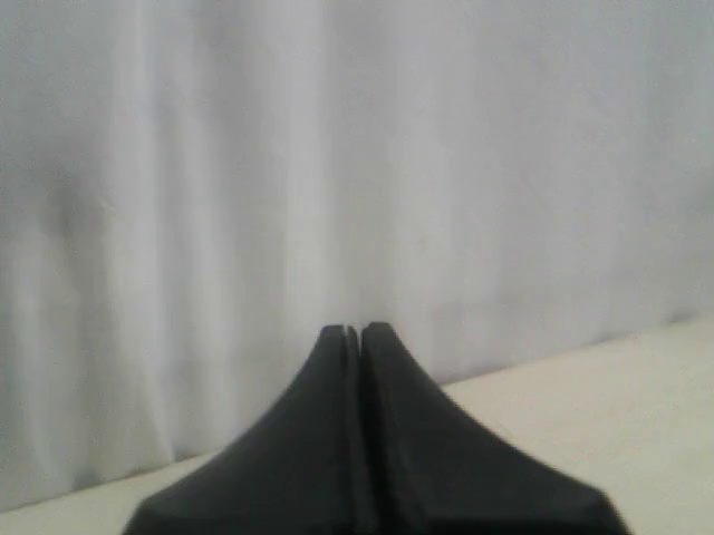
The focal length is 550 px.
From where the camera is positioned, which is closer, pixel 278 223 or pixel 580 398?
pixel 278 223

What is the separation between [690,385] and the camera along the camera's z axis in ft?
2.443

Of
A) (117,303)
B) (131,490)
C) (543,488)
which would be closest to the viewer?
(543,488)

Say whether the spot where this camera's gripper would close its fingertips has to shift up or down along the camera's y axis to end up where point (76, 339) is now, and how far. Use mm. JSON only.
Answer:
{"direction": "down", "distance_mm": 63}

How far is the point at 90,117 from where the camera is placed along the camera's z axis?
0.497m

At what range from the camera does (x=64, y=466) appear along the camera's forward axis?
577 millimetres

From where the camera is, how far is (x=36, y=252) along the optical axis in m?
0.511

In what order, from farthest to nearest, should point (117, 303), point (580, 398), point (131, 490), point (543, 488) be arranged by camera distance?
point (580, 398) > point (131, 490) > point (117, 303) > point (543, 488)

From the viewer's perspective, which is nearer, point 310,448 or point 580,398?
point 310,448

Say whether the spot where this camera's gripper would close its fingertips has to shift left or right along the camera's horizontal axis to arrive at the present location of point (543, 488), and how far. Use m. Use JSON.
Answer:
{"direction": "right", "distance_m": 0.018}

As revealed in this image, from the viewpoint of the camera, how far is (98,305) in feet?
1.774

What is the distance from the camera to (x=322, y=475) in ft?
0.201

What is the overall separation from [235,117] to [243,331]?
23.8 cm

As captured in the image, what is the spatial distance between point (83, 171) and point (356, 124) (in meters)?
0.276

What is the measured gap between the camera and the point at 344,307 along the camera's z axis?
2.192 ft

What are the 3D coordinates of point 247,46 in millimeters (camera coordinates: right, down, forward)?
(-104, -190, 534)

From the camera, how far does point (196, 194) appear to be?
0.561 m

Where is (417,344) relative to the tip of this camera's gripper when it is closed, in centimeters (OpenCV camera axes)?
(8.2, 10.5, 61.3)

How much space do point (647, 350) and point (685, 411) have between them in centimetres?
16.3

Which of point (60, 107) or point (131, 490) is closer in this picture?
point (60, 107)

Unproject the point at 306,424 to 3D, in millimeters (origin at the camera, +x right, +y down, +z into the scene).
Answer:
(-7, 25, 76)

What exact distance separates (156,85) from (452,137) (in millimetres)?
334

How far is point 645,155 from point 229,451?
84.9 cm

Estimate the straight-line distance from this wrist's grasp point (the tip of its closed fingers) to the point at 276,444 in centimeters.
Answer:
5.1

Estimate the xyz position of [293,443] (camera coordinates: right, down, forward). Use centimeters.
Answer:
(-0.8, 2.6, 7.1)

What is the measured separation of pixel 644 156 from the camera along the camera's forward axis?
78.6cm

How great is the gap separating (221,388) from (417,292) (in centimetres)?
26.6
